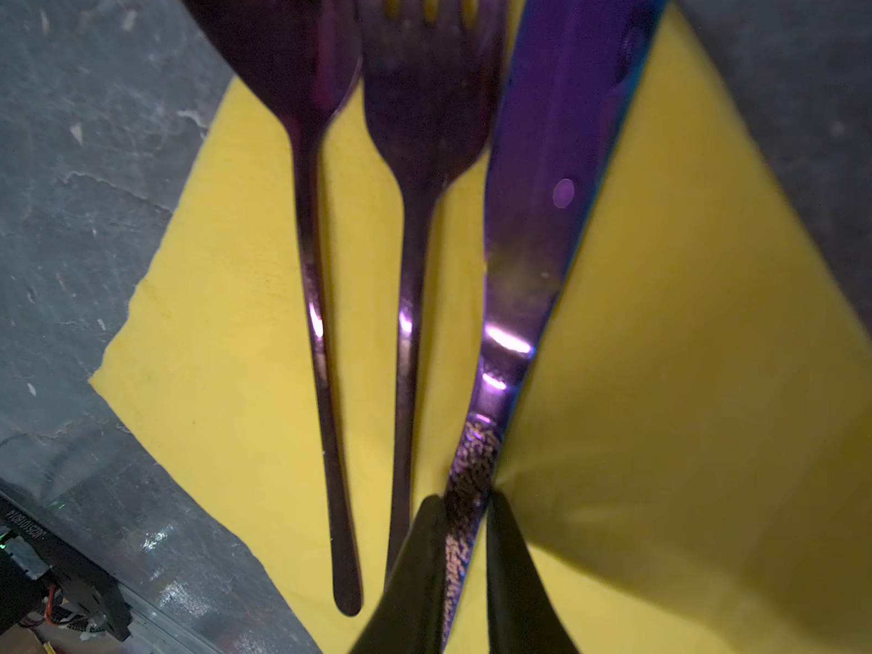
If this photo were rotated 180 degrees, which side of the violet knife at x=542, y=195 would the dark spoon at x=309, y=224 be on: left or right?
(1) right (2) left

(1)

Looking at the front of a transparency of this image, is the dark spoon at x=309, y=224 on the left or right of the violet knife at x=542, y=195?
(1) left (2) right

(1)

